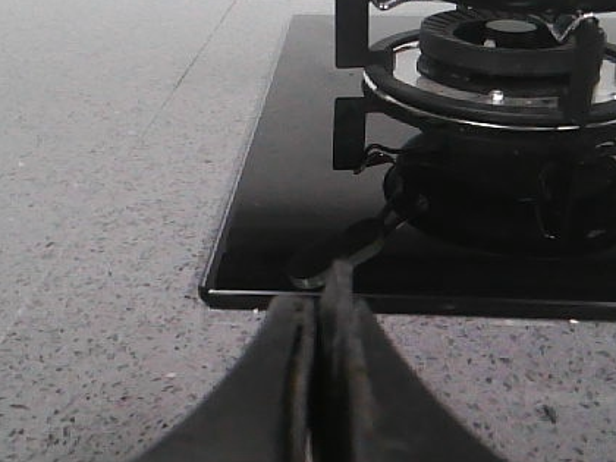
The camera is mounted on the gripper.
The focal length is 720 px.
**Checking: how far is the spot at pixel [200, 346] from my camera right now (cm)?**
23.5 centimetres

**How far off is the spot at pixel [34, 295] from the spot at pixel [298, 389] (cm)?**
19.3 centimetres

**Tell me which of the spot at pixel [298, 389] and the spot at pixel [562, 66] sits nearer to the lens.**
the spot at pixel [298, 389]

